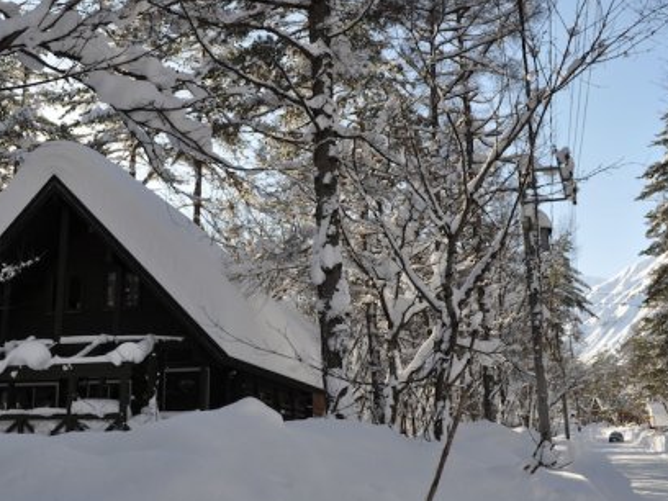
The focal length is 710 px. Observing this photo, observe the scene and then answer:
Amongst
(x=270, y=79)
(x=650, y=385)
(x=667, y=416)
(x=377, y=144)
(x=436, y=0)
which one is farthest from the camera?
(x=667, y=416)

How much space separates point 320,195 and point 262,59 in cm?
326

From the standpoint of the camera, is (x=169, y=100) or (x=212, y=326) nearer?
(x=169, y=100)

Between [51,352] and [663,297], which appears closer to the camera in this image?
[51,352]

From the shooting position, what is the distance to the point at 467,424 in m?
10.6

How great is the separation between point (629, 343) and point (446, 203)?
4881 centimetres

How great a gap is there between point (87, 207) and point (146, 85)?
8.54 metres

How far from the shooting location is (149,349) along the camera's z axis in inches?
513

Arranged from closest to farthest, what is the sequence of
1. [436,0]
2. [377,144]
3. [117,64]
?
[117,64] < [436,0] < [377,144]

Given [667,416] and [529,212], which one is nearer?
[529,212]

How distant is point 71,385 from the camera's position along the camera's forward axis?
13027 millimetres

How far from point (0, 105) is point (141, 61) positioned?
65.9 feet

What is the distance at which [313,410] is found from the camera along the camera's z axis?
65.1ft

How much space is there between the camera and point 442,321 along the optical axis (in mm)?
7844

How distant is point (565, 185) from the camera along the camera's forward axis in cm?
1051

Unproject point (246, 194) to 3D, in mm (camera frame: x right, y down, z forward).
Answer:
(-1111, -715, 8936)

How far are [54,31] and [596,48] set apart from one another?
165 inches

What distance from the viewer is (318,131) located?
11.1 meters

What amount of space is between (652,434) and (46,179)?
5745 centimetres

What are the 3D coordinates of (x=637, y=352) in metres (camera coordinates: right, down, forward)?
(20.98, 7.11, 52.14)

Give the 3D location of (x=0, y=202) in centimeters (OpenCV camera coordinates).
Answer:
(-686, -100, 1408)

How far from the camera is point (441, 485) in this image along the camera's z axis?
20.6 ft

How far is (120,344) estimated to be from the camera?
548 inches
